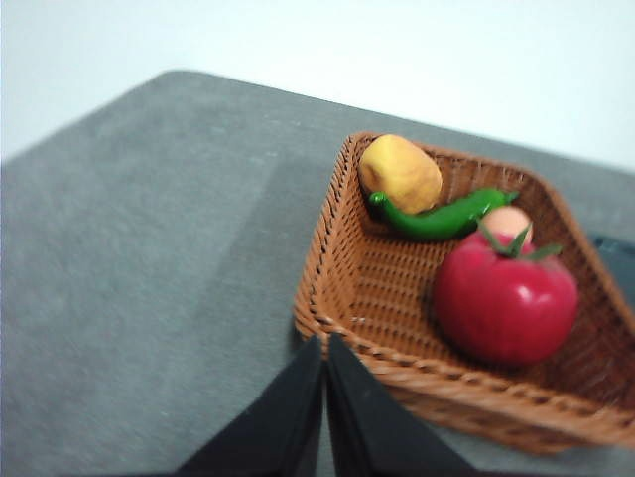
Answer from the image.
depth to the surface at (101, 124) (inches)	18.6
camera-to-surface at (209, 194) distance (inches)	15.8
depth reading for the surface at (527, 210) (inches)	16.1
the surface at (411, 115) to the surface at (98, 70) dist (inches)	19.1
spatial distance the surface at (209, 194) to the surface at (192, 353) (inches)	7.1
est. distance the surface at (101, 124) to the surface at (363, 307) (inches)	13.7
farther from camera (the surface at (363, 307) vs the surface at (411, 115))	surface at (411, 115)
